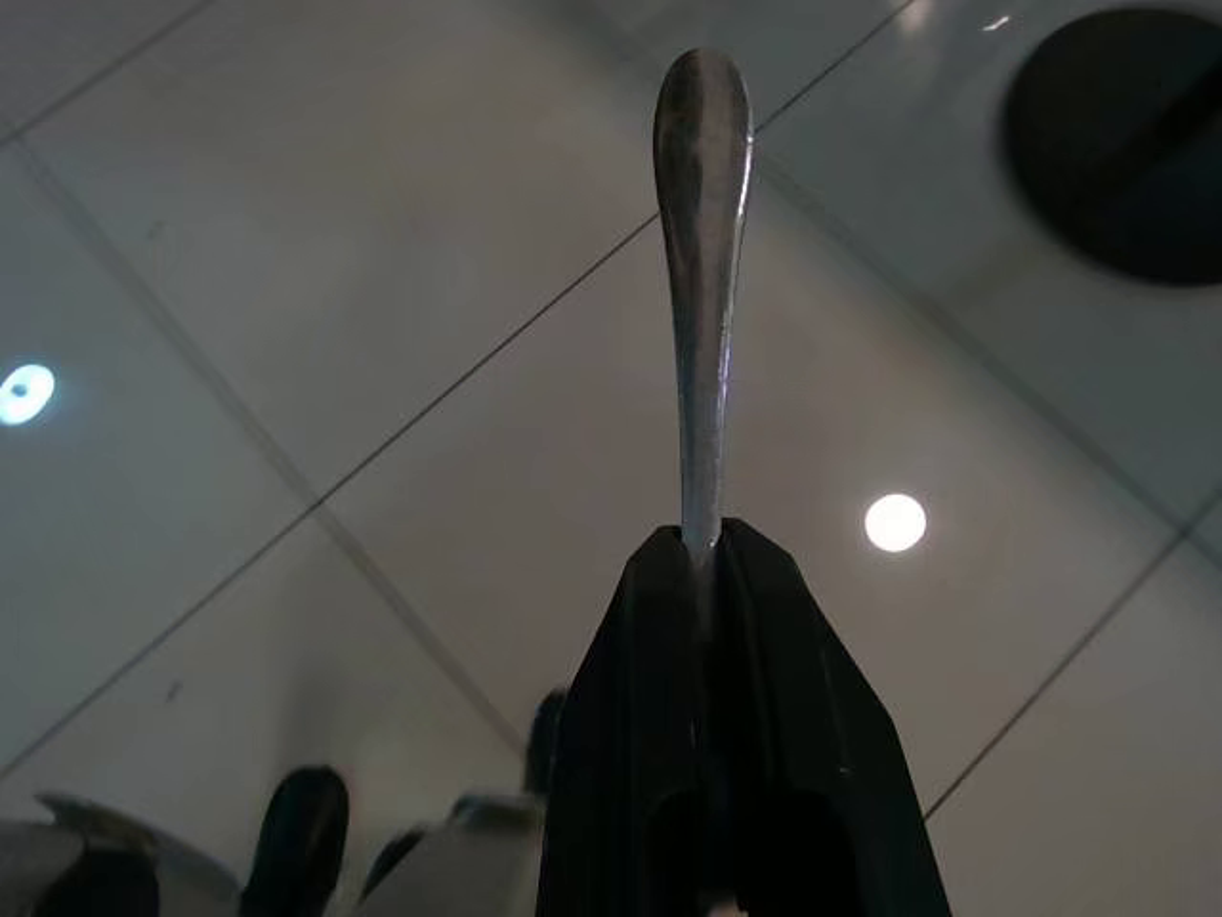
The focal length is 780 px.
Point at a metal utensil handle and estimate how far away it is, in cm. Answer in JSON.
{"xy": [701, 228], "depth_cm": 10.4}
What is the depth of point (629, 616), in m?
0.082
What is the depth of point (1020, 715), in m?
0.708
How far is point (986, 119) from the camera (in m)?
0.898
